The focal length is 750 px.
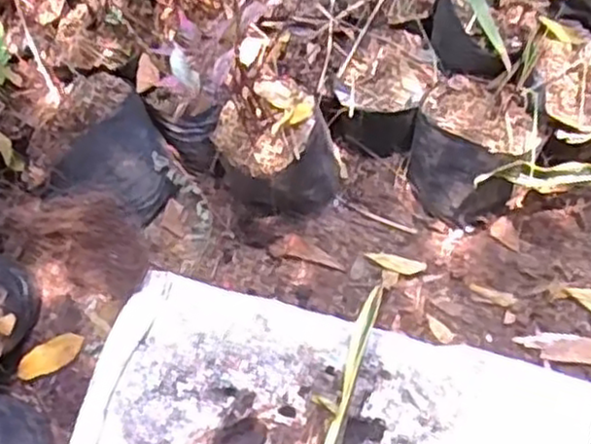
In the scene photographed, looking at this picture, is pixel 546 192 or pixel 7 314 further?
pixel 546 192

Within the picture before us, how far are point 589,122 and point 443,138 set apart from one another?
13.8 cm

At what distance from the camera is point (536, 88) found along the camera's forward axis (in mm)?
705

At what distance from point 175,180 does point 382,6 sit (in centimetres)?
28.3

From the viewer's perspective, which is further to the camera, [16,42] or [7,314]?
[16,42]

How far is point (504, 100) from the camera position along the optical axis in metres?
0.72

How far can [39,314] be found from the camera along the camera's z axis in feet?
2.58

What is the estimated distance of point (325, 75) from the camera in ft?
2.54

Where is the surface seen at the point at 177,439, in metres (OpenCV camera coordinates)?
(-0.114, 0.211, 0.730)

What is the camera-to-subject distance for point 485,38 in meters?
0.71

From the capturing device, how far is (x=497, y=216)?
0.79m

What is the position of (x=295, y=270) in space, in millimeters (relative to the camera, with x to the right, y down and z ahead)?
(1, 52, 803)

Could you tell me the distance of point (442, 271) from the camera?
78.2 centimetres

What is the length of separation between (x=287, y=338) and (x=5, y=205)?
309mm

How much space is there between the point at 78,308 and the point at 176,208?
0.479 feet

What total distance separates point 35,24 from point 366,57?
0.35 m

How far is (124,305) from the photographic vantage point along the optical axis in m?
0.79

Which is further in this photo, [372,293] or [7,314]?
[372,293]

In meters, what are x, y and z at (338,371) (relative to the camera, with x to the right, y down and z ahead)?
(0.044, 0.150, 0.753)

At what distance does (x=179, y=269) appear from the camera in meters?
0.81

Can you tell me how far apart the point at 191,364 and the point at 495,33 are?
43.6 centimetres
